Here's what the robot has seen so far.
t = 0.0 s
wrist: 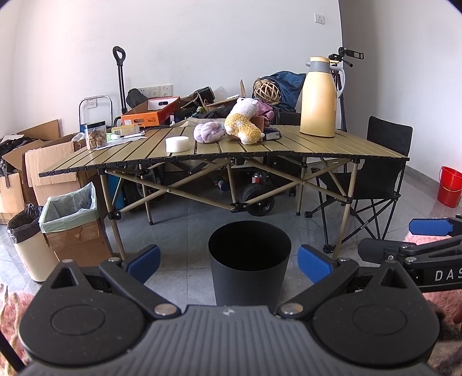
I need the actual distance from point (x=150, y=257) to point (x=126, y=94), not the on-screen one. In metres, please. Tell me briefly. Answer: The 3D distance between point (x=150, y=257) and point (x=126, y=94) comes to 1.578 m.
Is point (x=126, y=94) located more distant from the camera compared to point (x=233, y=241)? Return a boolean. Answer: True
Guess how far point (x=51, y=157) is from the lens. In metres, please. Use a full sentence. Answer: In this image, the depth of point (x=51, y=157) is roughly 0.811 m.
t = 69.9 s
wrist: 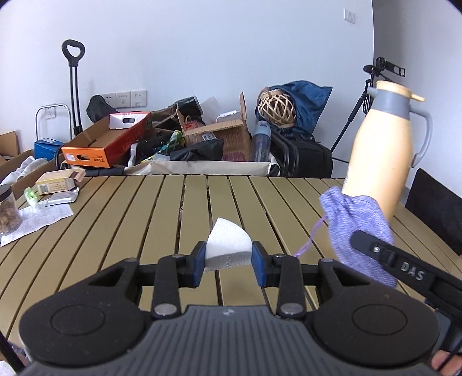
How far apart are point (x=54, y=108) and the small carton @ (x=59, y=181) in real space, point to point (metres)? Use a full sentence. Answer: distance from point (x=54, y=108) to the small carton @ (x=59, y=181) is roughly 0.842 m
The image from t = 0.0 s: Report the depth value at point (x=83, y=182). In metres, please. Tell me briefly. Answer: The camera sees point (x=83, y=182) at a depth of 0.913 m.
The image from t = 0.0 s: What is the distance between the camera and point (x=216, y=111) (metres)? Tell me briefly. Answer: Point (x=216, y=111) is at a depth of 1.001 m.
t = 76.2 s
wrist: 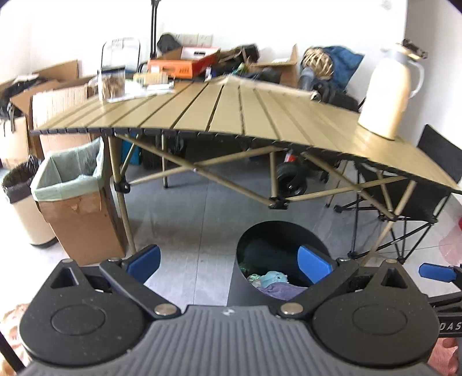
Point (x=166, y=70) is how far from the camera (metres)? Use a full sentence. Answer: From where the picture was taken, point (x=166, y=70) is about 0.779 m away.
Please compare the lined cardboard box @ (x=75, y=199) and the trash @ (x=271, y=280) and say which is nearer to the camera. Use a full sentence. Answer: Comparing how far the lined cardboard box @ (x=75, y=199) and the trash @ (x=271, y=280) are from the camera, the nearer is the lined cardboard box.
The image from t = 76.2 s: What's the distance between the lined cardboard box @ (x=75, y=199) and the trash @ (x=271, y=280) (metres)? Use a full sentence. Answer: The 3D distance between the lined cardboard box @ (x=75, y=199) and the trash @ (x=271, y=280) comes to 0.578 m.
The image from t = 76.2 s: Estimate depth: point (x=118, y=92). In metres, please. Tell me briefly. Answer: Looking through the camera, point (x=118, y=92) is about 0.504 m away.
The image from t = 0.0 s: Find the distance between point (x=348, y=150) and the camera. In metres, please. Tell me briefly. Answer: The depth of point (x=348, y=150) is 0.571 m.
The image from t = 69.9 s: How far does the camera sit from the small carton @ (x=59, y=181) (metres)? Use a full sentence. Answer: The camera is separated from the small carton @ (x=59, y=181) by 0.449 m.
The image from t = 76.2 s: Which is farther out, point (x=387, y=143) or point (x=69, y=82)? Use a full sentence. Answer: Between point (x=387, y=143) and point (x=69, y=82), the one lying at greater depth is point (x=69, y=82).
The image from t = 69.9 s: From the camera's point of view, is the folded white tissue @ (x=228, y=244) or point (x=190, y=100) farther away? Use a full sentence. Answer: Given point (x=190, y=100) and the folded white tissue @ (x=228, y=244), the farther one from the lens is point (x=190, y=100).
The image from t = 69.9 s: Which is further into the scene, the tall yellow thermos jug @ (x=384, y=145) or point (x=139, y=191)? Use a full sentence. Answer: Of the tall yellow thermos jug @ (x=384, y=145) and point (x=139, y=191), the camera is farther from point (x=139, y=191).
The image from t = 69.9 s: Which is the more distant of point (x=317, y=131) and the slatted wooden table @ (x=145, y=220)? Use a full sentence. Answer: Looking at point (x=317, y=131) and the slatted wooden table @ (x=145, y=220), the one further back is point (x=317, y=131).
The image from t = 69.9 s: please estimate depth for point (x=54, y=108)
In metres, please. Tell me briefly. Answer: Point (x=54, y=108) lies at roughly 0.871 m from the camera.
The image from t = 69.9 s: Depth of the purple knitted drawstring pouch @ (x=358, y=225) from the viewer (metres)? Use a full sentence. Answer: The distance from the camera to the purple knitted drawstring pouch @ (x=358, y=225) is 0.188 m.
